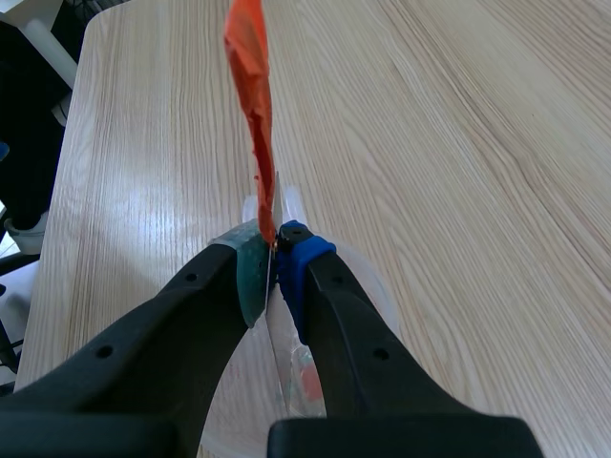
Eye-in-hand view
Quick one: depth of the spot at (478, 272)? Around 0.234 m.
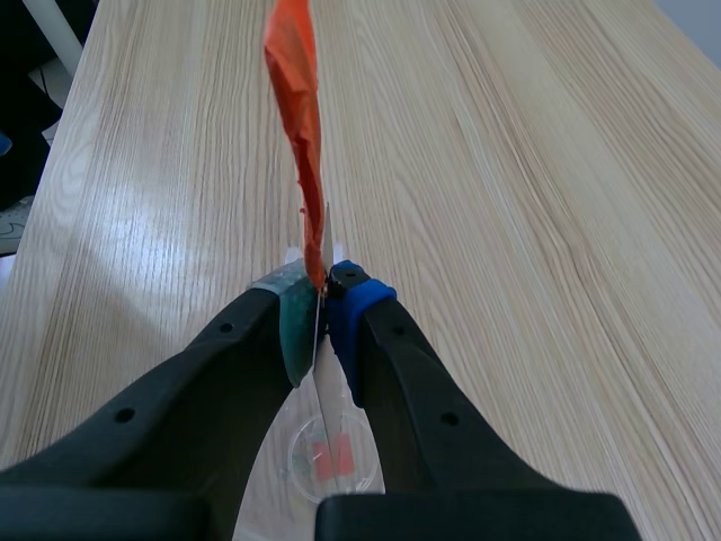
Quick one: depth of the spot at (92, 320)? Around 0.283 m.
